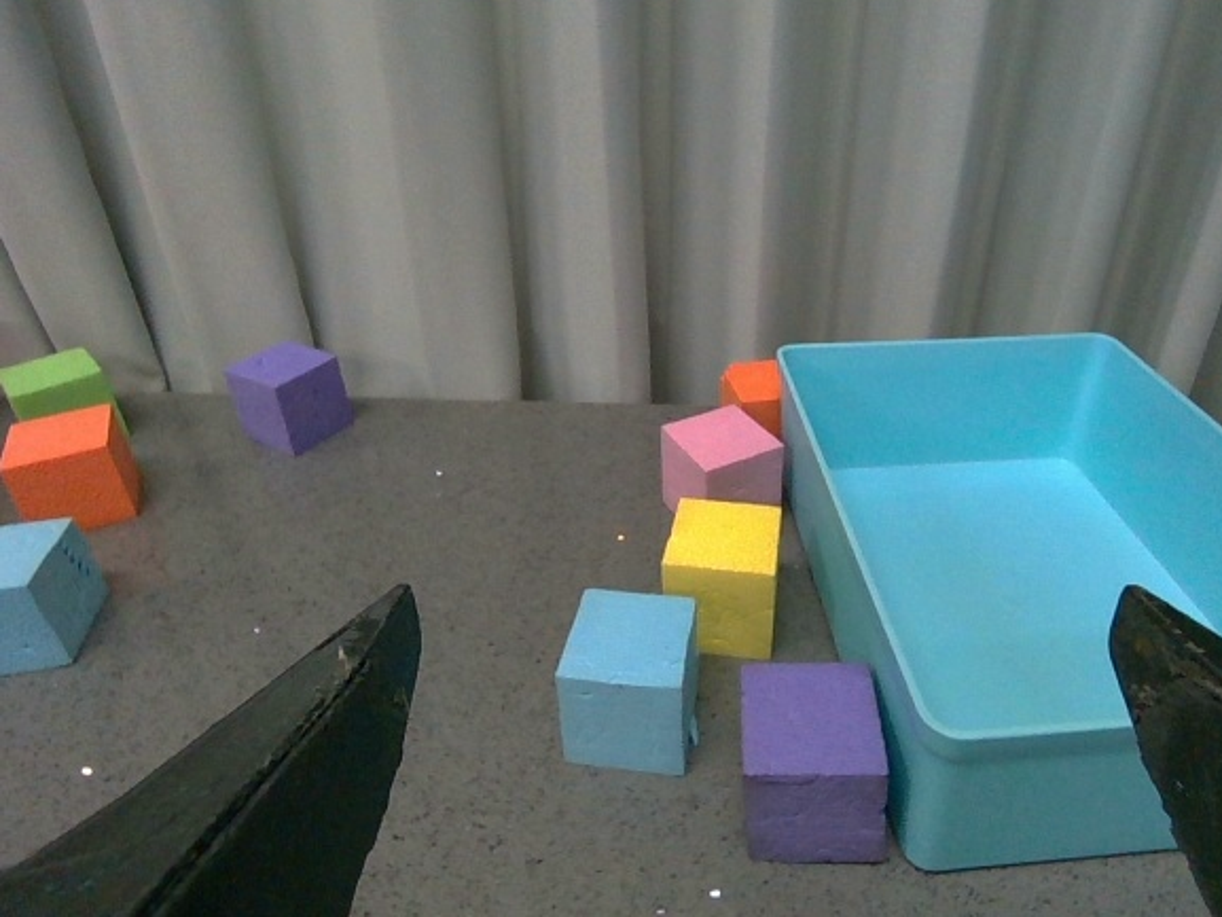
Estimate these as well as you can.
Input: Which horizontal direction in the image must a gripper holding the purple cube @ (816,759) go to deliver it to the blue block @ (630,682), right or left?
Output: Left.
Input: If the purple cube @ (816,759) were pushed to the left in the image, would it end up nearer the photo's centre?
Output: Yes.
